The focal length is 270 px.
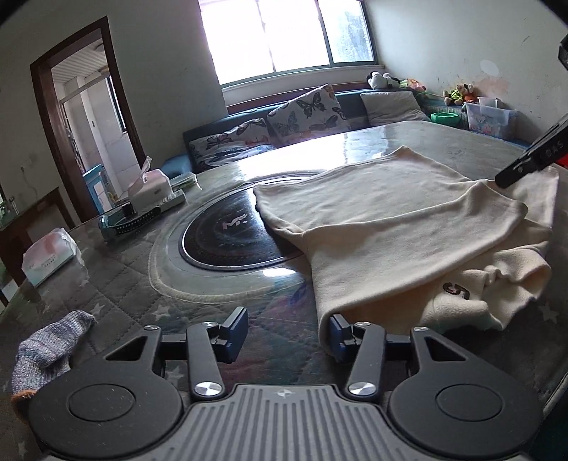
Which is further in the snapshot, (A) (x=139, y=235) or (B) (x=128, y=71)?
(B) (x=128, y=71)

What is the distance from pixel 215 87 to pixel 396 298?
209.9 centimetres

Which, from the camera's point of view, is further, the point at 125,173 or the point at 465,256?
the point at 125,173

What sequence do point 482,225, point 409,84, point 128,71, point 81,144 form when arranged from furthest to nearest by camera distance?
point 81,144
point 409,84
point 128,71
point 482,225

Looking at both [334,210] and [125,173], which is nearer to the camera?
[334,210]

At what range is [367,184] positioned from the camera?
32.5 centimetres

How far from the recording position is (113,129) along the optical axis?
3028 mm

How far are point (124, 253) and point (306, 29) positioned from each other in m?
3.012

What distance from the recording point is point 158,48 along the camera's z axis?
1.365 m

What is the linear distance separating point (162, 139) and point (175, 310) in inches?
77.88

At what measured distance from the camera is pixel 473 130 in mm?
1508

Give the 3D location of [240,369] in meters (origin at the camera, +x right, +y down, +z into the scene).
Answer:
(-0.028, 0.074, 0.149)

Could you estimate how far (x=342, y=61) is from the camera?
2.380 meters

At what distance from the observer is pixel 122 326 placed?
200 mm

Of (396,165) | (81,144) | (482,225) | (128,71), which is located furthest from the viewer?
(81,144)

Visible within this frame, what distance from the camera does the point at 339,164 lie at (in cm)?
42.7

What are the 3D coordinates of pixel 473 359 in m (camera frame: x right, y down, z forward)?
(0.058, 0.034, 0.061)

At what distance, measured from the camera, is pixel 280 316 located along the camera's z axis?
181 millimetres

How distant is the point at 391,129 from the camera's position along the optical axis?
1.995ft

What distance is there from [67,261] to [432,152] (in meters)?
0.706

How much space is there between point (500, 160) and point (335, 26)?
2971 mm

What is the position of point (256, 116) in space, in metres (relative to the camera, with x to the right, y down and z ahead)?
(-0.226, -0.999, 1.782)

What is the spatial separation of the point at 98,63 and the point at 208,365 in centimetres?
402.5
